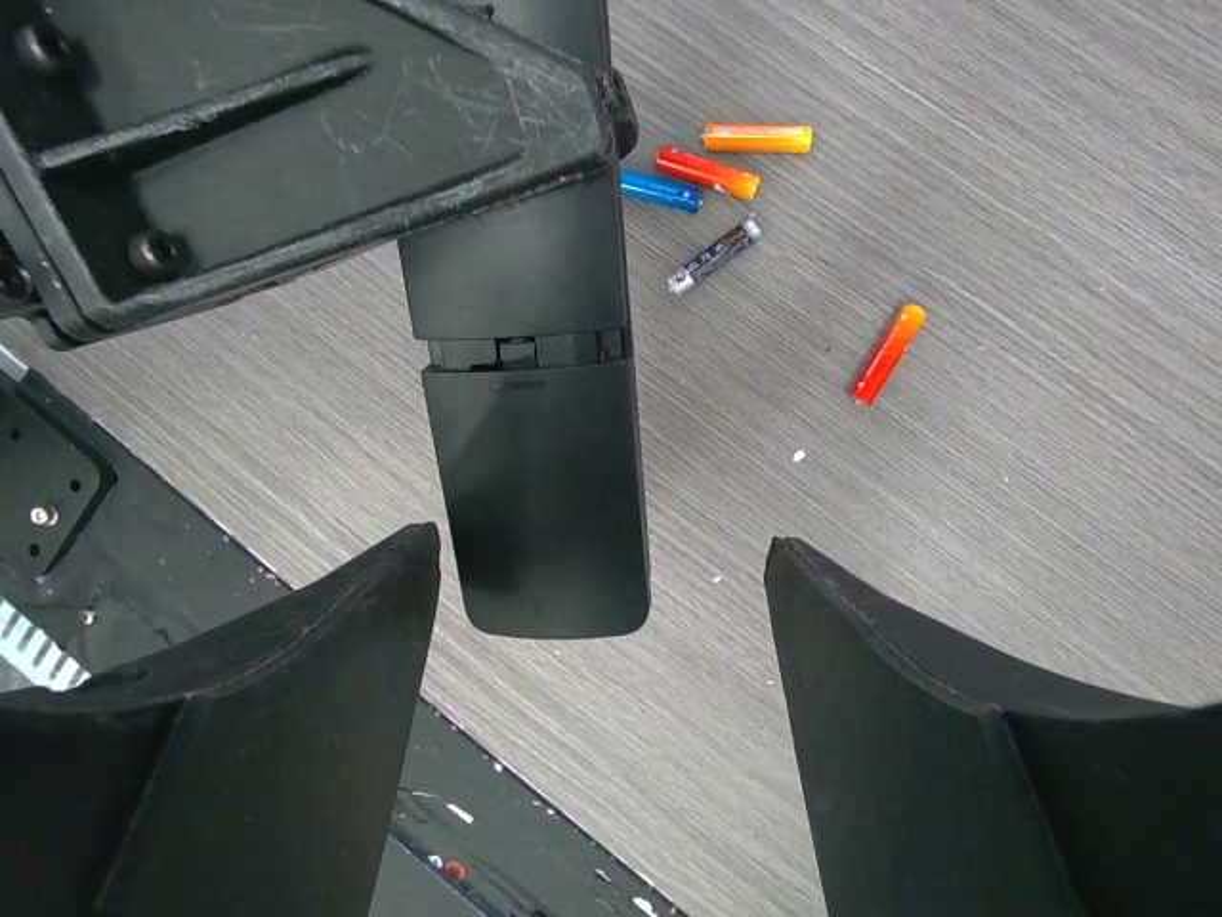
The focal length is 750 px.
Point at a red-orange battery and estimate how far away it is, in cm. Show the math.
Location: (902, 333)
Edge pixels: (858, 402), (918, 306)
Span in pixels = √((918 − 858)² + (402 − 306)²) = 113 px
True span ≈ 4.3 cm
Depth = focal length × true span / span in pixels = 750 × 4.3 / 113 = 28.5 cm
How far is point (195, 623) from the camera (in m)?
0.35
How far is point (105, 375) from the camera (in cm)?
35.4
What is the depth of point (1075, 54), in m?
0.28
